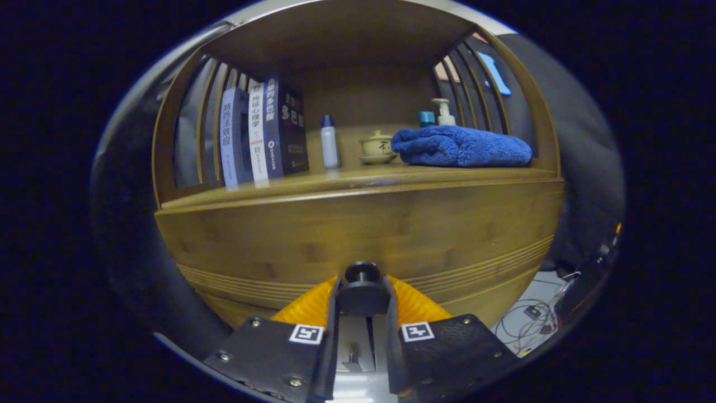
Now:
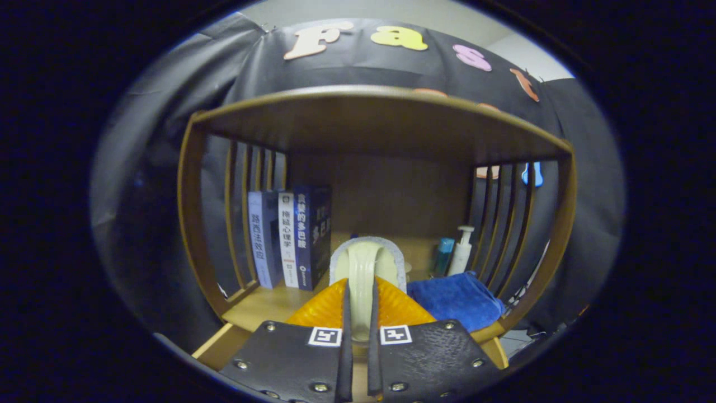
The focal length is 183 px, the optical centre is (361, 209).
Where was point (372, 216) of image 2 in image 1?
[345, 112]
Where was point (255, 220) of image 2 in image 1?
[226, 108]
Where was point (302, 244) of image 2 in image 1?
[270, 117]
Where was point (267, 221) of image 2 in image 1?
[237, 111]
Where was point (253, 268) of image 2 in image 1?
[217, 159]
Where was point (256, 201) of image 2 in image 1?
[229, 94]
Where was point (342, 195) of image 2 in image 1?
[313, 99]
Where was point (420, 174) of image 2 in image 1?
[384, 74]
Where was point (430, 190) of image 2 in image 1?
[398, 85]
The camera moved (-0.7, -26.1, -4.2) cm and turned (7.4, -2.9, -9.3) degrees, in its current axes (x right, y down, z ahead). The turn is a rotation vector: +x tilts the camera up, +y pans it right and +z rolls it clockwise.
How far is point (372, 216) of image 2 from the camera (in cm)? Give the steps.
In image 1: (345, 112)
Lens distortion: too large to triangulate
Estimated depth: about 49.3 cm
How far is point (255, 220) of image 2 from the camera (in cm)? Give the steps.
In image 1: (226, 108)
Lens distortion: too large to triangulate
Estimated depth: about 31.8 cm
